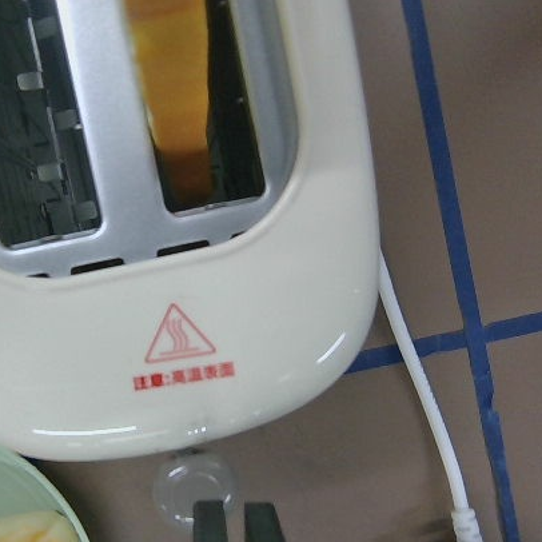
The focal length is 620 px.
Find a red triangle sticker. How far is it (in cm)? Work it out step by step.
Pixel: (178, 338)
Endpoints: (156, 362), (195, 326)
Apparent size = sqrt((195 - 156)**2 + (362 - 326)**2) = 53 px
True size ~ 1.3 cm
Depth = focal length * true size / apparent size = 620 * 1.3 / 53 = 15.2 cm
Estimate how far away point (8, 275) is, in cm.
15.1
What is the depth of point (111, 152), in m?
0.155
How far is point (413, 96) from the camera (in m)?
0.307
